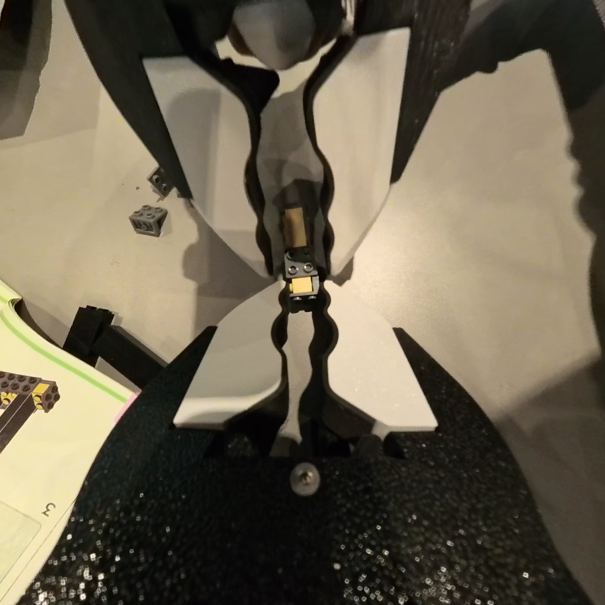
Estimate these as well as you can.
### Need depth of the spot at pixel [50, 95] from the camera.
189 mm.

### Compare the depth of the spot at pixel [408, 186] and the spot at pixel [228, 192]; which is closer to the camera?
The spot at pixel [228, 192].

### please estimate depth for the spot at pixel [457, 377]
133 mm.

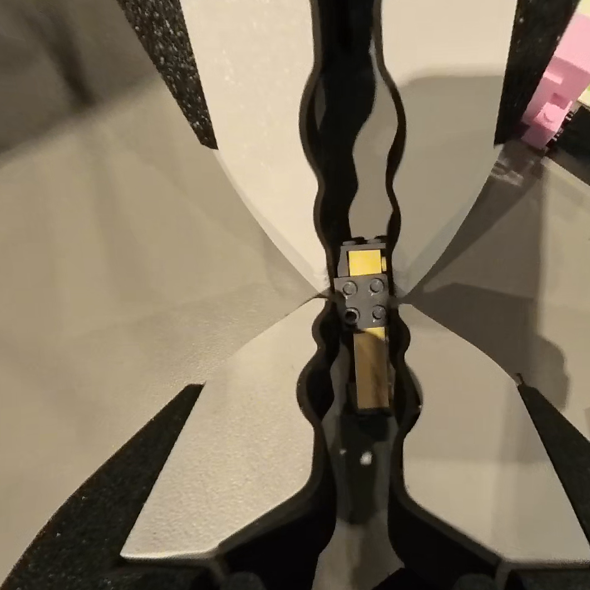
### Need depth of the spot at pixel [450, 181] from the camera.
109 mm.

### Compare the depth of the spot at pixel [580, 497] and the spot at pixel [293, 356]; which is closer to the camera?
The spot at pixel [580, 497].

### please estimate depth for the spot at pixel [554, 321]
139 mm.

